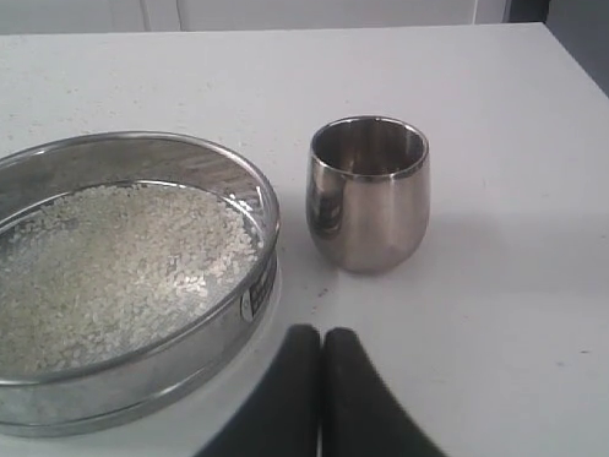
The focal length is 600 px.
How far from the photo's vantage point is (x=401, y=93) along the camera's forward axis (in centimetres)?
55.7

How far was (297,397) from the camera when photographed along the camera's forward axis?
0.089 meters

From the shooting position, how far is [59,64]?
2.136 feet

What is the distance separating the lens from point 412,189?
0.332 m

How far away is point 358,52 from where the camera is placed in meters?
0.640

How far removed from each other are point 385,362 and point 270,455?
247 millimetres

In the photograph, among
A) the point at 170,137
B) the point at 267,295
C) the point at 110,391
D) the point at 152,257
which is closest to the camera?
the point at 110,391

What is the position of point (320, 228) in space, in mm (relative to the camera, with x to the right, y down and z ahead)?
(9, 0, 357)

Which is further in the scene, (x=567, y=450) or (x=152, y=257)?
(x=152, y=257)

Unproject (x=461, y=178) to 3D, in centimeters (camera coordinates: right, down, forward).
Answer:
(11.6, -3.7, 44.2)

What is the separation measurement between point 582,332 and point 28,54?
628mm

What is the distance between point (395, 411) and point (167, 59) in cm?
62.0

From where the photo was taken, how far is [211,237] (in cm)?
39.8

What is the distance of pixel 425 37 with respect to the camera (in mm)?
663

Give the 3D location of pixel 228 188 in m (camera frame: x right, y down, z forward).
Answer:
(-0.052, -0.028, 0.416)

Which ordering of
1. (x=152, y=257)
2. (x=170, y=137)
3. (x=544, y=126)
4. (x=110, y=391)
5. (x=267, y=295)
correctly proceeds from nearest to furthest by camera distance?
(x=110, y=391), (x=267, y=295), (x=152, y=257), (x=170, y=137), (x=544, y=126)

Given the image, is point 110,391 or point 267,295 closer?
point 110,391

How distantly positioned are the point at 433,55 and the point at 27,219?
419 mm

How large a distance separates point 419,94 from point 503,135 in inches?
3.86

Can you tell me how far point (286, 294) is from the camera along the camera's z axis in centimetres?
35.5

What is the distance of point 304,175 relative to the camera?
1.502 feet

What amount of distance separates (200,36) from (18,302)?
1.412 ft

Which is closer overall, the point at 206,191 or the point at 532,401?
the point at 532,401
